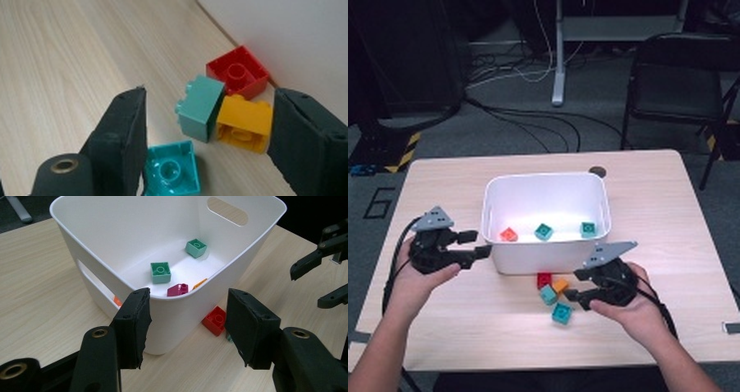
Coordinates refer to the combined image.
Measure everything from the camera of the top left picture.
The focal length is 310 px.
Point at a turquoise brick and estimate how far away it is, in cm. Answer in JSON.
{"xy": [169, 172], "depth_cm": 18.7}
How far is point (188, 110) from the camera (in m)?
0.189
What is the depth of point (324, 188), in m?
0.070
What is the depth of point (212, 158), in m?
0.204
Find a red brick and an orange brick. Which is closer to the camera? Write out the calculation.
Red brick: pixel (239, 71), depth ≈ 21.8 cm
Orange brick: pixel (245, 124), depth ≈ 18.1 cm
Compare the depths: 18.1 < 21.8
Answer: orange brick
